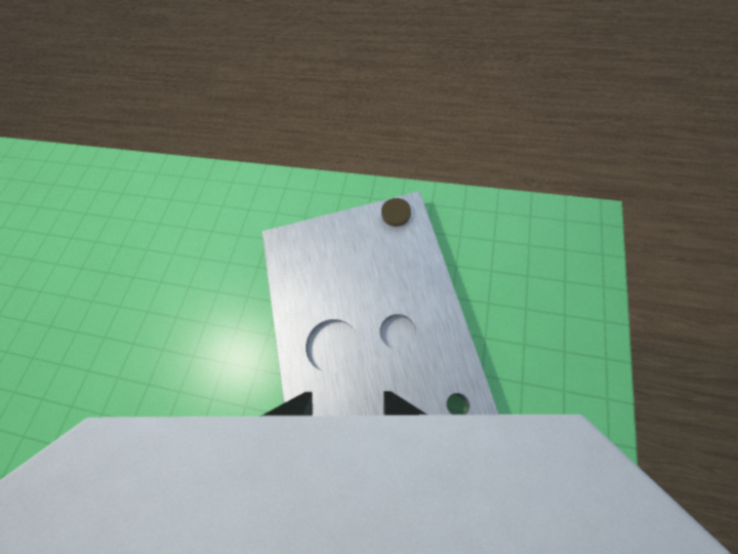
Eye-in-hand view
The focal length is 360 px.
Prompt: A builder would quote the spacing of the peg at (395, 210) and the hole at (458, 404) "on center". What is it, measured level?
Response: Around 18 cm

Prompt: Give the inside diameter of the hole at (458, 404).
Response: Around 2 cm

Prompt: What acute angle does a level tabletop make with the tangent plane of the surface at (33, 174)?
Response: Around 0 deg

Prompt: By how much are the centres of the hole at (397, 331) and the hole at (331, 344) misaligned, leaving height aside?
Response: Around 6 cm

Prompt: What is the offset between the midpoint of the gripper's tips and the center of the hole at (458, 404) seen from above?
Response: Around 6 cm

